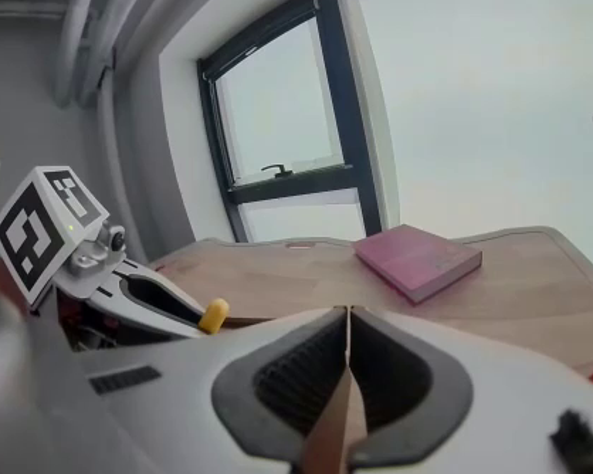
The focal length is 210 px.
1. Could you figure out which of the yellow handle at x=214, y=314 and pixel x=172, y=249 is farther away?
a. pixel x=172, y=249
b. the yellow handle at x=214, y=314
a
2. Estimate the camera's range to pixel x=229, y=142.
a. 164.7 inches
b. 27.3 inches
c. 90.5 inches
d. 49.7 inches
d
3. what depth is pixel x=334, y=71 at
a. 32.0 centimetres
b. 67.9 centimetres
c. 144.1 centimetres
b
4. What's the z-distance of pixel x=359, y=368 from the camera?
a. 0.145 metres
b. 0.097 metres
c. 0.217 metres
b
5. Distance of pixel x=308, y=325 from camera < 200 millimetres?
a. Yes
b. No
a
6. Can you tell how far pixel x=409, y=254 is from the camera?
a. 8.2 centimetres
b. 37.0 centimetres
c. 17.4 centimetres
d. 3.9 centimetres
b
